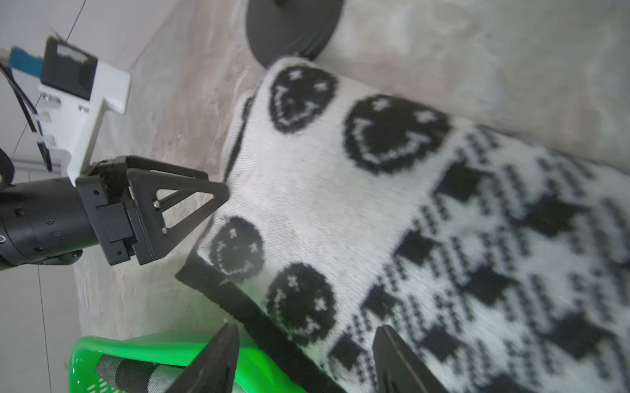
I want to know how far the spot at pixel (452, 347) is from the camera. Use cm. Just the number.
13.4
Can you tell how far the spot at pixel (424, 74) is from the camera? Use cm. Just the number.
18.0
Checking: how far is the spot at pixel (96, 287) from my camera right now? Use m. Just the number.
0.510
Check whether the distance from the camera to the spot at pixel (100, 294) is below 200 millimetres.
No
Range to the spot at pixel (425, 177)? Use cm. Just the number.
13.7
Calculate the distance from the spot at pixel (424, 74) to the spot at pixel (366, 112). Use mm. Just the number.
72
